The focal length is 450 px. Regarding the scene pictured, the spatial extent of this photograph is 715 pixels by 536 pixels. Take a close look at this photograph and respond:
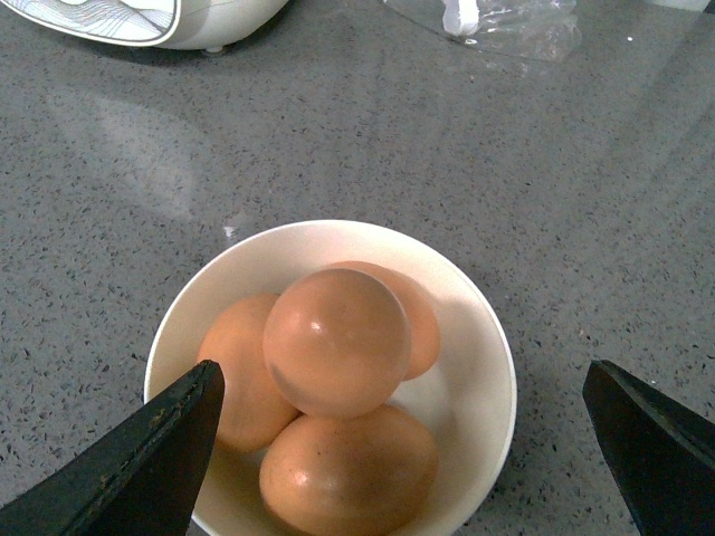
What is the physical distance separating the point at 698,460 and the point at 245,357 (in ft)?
0.390

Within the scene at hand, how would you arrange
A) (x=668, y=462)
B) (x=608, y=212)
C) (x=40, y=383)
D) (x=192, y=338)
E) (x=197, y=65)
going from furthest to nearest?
(x=197, y=65) > (x=608, y=212) > (x=40, y=383) > (x=192, y=338) > (x=668, y=462)

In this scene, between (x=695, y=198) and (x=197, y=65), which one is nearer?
(x=695, y=198)

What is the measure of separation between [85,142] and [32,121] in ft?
0.136

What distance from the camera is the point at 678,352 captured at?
20.8 centimetres

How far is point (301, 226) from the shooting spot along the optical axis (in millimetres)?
172

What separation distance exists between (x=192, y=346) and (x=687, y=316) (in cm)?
23.2

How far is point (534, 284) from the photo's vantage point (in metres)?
0.225

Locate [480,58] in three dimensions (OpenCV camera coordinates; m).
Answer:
(0.098, -0.173, 0.354)

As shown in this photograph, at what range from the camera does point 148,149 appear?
0.865 feet

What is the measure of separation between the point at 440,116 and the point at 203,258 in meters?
0.186

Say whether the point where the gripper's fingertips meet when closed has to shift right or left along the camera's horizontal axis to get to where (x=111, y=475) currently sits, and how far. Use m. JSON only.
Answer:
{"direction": "left", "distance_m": 0.045}

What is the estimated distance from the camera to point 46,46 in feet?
1.049

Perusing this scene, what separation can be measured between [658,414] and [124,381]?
0.599 ft

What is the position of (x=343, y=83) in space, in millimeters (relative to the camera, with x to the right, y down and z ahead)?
(-11, -137, 319)

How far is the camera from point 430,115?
30.4 centimetres

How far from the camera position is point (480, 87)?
32.9cm

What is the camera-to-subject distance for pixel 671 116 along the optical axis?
326 mm

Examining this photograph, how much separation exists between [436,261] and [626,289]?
4.92 inches

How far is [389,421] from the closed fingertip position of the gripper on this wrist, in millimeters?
46

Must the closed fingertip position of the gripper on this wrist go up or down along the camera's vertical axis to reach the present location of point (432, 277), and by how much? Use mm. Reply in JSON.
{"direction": "up", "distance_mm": 21}

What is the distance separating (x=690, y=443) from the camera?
0.233 feet

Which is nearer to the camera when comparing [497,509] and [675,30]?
[497,509]

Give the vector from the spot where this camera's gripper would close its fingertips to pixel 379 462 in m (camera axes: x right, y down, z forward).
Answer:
(-0.002, 0.033, 0.029)

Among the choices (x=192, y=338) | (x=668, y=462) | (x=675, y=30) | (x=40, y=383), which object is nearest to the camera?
(x=668, y=462)

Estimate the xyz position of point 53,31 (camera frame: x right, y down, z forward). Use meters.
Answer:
(-0.230, -0.182, 0.331)

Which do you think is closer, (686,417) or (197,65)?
(686,417)
